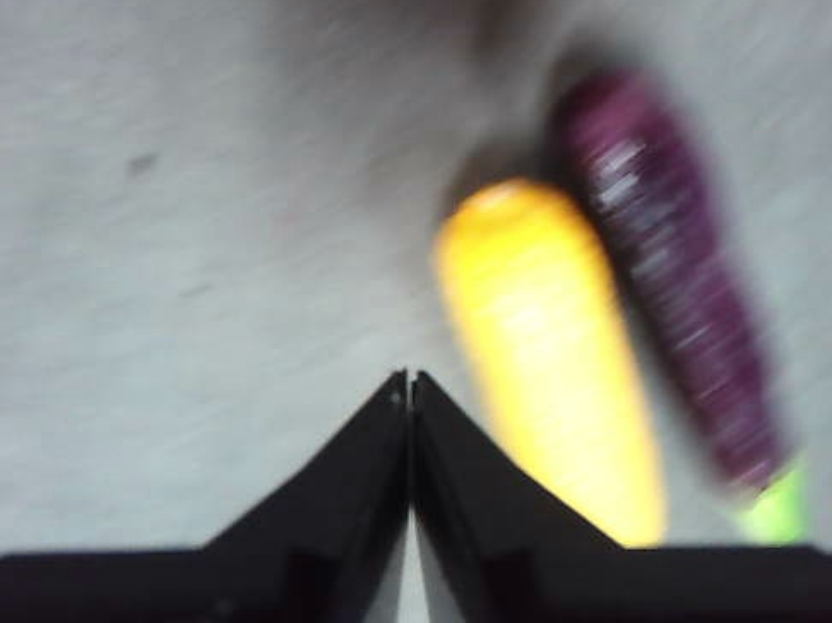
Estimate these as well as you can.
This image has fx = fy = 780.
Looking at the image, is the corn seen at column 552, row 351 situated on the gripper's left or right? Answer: Right.
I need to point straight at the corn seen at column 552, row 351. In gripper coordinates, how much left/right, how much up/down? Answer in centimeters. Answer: Right 4 centimeters, then down 3 centimeters.
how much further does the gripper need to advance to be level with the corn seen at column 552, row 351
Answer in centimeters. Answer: 8 centimeters.
